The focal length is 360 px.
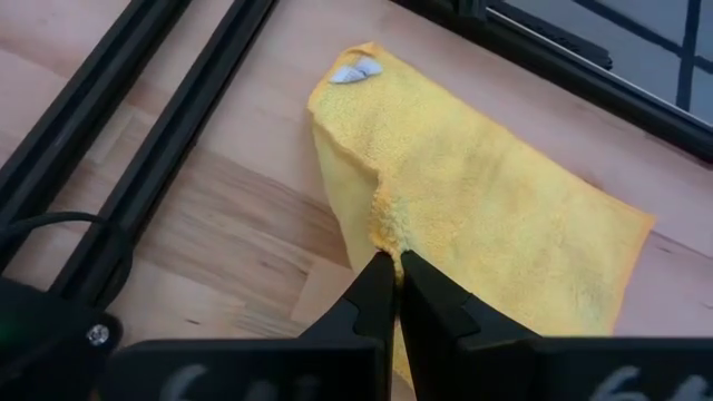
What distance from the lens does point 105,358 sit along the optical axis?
18.4 centimetres

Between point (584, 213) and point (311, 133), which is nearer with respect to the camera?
point (311, 133)

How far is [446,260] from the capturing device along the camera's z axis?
26.0 centimetres

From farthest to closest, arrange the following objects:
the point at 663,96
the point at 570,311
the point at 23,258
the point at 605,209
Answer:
the point at 663,96
the point at 605,209
the point at 570,311
the point at 23,258

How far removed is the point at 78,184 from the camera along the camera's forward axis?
0.22 meters

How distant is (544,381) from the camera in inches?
1.41

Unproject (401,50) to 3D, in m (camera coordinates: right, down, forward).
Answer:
(0.035, -0.128, 0.300)

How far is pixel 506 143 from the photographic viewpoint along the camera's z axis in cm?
29.8

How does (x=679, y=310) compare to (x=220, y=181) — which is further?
(x=679, y=310)

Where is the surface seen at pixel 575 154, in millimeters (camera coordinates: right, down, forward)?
(189, -44, 315)

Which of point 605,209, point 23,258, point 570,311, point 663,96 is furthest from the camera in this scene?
point 663,96

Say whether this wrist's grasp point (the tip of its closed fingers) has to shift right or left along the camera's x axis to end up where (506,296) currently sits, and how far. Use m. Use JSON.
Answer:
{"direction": "right", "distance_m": 0.098}

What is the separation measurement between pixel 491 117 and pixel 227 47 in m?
0.21

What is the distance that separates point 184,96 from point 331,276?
0.15 m

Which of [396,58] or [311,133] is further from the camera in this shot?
[396,58]

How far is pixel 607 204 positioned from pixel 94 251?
0.38 m

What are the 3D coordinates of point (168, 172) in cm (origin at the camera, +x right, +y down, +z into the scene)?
(-11.9, -2.0, 22.3)

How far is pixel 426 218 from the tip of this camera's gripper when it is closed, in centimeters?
15.9

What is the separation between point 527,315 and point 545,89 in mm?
201

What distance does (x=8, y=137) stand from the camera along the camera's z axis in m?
0.21

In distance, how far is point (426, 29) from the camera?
0.31 m

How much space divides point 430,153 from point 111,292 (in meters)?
0.23

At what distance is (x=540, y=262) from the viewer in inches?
11.06

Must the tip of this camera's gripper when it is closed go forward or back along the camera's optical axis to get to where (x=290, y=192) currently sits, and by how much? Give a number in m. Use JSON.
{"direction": "forward", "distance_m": 0.141}

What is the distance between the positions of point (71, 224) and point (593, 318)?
369 millimetres

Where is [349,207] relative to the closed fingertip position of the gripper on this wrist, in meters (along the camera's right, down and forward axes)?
(-0.018, -0.017, 0.140)

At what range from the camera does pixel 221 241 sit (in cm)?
23.2
